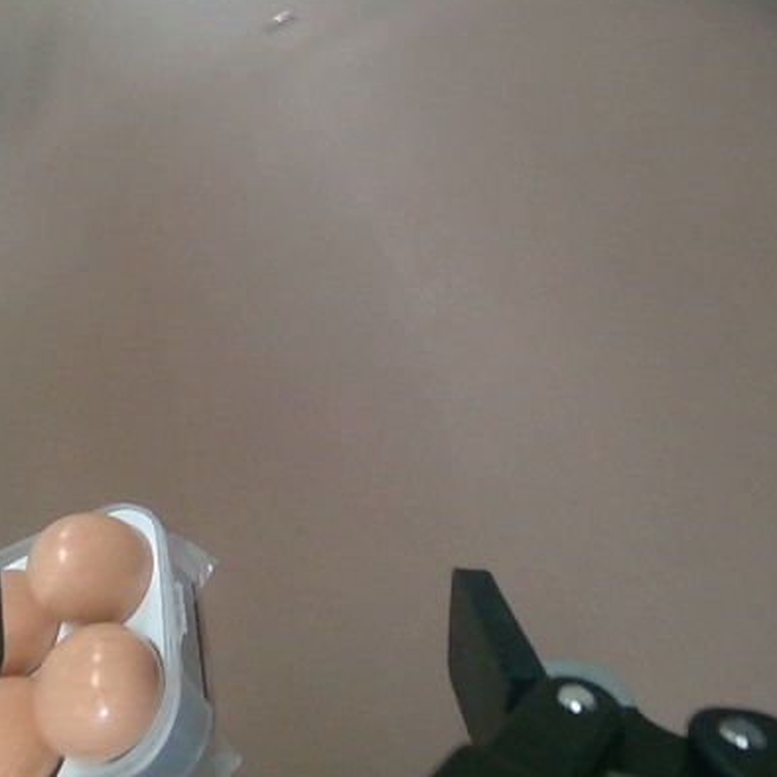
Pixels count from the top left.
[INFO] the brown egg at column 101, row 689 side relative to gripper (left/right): left
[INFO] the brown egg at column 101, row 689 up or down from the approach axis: down
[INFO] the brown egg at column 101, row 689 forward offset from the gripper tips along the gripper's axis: 6.6 cm
